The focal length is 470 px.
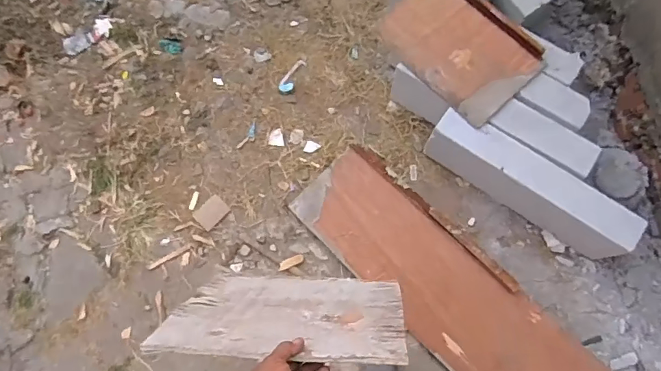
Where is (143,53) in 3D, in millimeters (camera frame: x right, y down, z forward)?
(-634, -449, 1594)

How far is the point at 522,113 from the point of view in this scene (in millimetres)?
1235

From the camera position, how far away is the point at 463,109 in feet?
4.03

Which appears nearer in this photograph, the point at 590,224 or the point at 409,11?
the point at 590,224

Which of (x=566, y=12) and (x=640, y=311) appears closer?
(x=640, y=311)

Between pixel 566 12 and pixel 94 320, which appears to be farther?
pixel 566 12

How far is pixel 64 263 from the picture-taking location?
1381mm

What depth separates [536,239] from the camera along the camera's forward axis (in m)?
1.33

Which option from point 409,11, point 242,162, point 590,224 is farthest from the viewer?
point 242,162

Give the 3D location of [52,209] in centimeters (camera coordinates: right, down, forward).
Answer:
(-85.1, 7.5, 143.2)

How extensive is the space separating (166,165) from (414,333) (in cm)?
90.6

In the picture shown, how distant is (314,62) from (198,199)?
0.58 meters

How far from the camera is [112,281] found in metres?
1.37

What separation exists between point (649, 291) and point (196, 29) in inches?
63.17

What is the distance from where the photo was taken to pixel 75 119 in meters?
1.52

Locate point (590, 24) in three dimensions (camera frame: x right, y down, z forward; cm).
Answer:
(80.3, -49.6, 143.9)

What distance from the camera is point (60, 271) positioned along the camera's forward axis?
1374 millimetres

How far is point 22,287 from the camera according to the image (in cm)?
135.2

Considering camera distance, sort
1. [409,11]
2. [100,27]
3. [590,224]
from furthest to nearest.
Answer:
1. [100,27]
2. [409,11]
3. [590,224]

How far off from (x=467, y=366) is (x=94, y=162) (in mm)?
1271

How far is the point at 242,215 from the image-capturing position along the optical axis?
142.6cm

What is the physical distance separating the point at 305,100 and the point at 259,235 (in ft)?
1.51

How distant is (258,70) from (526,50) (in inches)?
32.24
